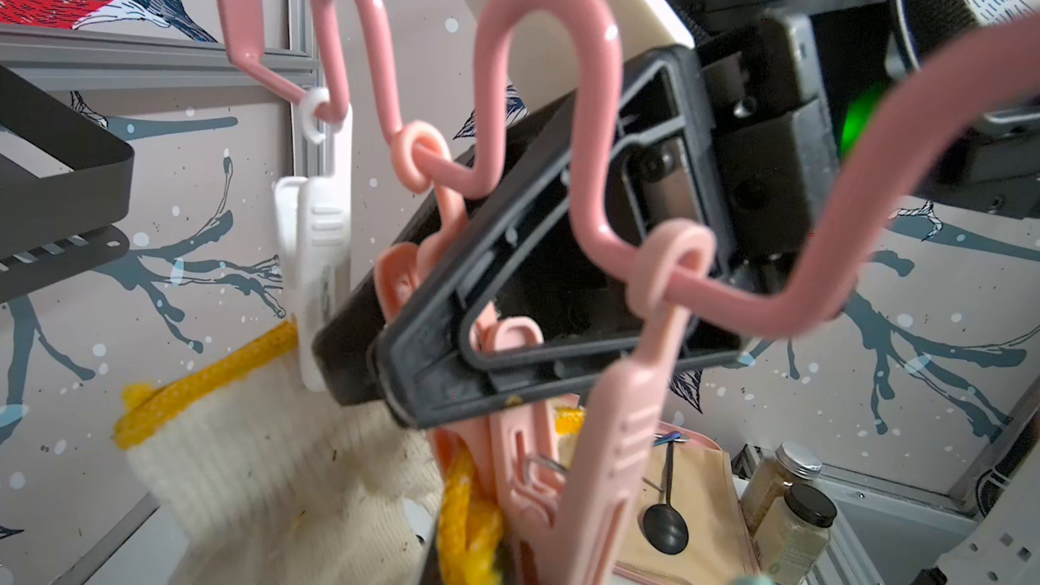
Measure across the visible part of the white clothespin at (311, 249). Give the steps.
Actual size ≈ 1.6 cm
Opposite edges: (282, 249), (350, 249)
Size in pixels = 350 - 282 = 68 px
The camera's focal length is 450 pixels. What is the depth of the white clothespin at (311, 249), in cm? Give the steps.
Depth = focal length · actual size / size in pixels = 450 · 1.6 / 68 = 10.6 cm
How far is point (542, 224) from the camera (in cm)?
8.5
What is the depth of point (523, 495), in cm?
8.6
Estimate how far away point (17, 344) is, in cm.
38.4
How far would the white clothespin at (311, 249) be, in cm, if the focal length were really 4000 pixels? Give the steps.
Depth = focal length · actual size / size in pixels = 4000 · 1.6 / 68 = 94.1 cm
